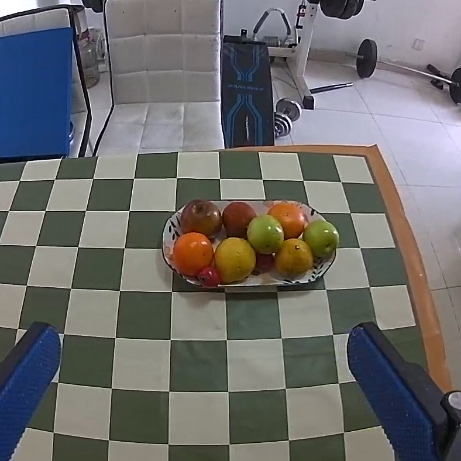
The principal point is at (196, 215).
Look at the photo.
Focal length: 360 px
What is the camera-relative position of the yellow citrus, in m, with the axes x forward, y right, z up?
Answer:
0.491, 0.046, -0.053
